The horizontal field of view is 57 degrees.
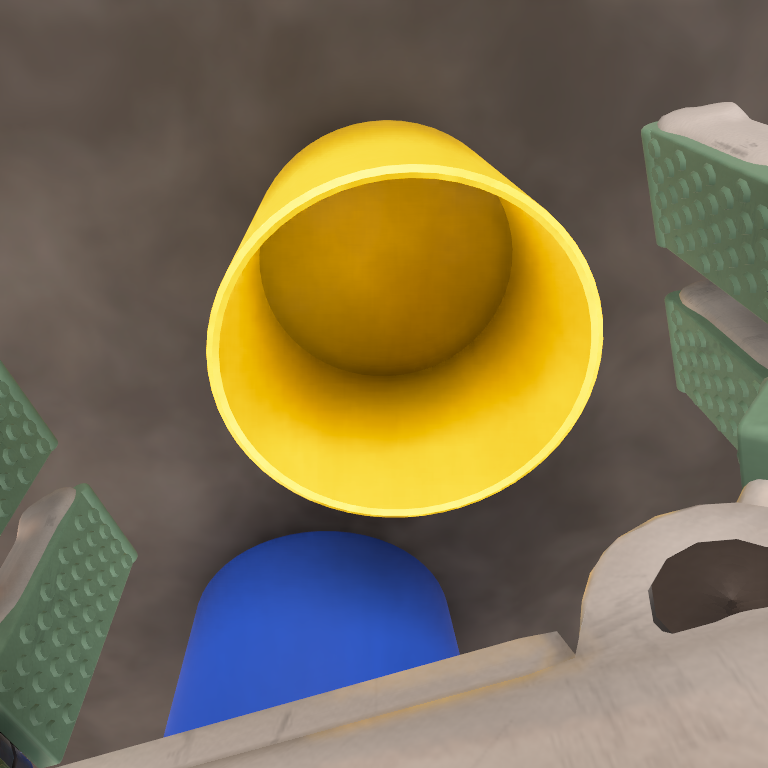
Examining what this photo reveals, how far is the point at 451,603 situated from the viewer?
1.042 feet

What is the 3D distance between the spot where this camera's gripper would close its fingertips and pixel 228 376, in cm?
5.6

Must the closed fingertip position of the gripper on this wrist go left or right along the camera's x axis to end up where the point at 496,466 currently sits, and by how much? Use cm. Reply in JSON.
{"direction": "right", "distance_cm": 3.6}

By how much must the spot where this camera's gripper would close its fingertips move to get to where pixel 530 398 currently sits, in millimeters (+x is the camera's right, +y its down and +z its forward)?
(47, 7, 70)

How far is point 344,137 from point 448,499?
102 mm

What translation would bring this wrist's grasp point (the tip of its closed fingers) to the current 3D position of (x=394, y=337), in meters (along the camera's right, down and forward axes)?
(0.009, -0.013, 0.110)

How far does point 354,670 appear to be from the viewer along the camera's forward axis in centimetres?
22.9

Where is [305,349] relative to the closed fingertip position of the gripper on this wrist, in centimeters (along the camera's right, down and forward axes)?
(-2.1, -0.9, 11.0)

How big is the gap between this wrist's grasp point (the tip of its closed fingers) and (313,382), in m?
0.100

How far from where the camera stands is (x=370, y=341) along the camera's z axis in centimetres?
23.9

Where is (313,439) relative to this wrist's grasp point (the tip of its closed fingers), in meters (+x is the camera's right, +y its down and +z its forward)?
(-0.015, 0.019, 0.075)

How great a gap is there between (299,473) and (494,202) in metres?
0.102

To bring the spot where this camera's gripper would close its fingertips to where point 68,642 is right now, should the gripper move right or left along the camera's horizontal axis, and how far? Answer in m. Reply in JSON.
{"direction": "left", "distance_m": 0.047}

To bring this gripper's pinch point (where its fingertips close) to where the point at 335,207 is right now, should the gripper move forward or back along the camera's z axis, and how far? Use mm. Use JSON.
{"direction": "forward", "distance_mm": 86}

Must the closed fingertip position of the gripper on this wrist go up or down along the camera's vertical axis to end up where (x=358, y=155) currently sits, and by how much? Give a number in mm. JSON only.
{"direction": "up", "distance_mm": 49}

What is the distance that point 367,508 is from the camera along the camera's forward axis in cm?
19.0

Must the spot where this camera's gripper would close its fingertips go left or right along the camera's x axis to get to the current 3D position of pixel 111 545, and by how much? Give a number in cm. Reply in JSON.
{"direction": "left", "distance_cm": 4.8}

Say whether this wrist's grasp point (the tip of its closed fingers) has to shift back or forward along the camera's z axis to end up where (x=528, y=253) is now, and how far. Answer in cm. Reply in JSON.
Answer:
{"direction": "forward", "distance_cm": 7.9}

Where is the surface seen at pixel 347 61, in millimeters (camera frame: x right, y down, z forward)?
(-10, -93, 203)

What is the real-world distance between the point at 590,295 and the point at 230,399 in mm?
89
